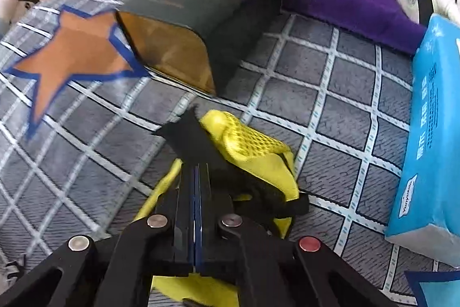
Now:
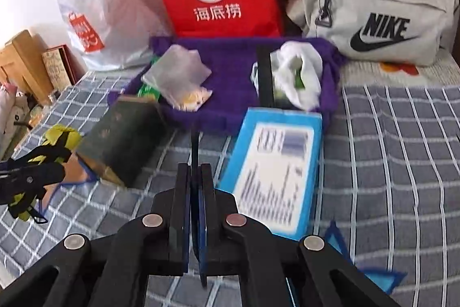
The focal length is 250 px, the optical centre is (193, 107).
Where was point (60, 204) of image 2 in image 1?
[68, 113]
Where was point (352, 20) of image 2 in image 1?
out of view
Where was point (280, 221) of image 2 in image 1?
out of view
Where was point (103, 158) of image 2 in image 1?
[185, 19]
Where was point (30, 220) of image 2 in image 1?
[12, 138]
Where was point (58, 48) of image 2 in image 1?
out of view
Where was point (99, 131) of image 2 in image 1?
out of view
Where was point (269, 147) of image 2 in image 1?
out of view
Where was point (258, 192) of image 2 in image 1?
out of view
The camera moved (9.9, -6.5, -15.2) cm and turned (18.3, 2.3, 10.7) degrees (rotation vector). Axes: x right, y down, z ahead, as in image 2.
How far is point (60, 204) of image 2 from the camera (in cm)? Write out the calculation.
Match in image 1: (68, 113)
Lens distortion: too large to triangulate
Depth by eye: about 32.3 cm
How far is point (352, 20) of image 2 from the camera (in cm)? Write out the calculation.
Match in image 1: out of view, so can't triangulate
Depth by eye: about 33.8 cm
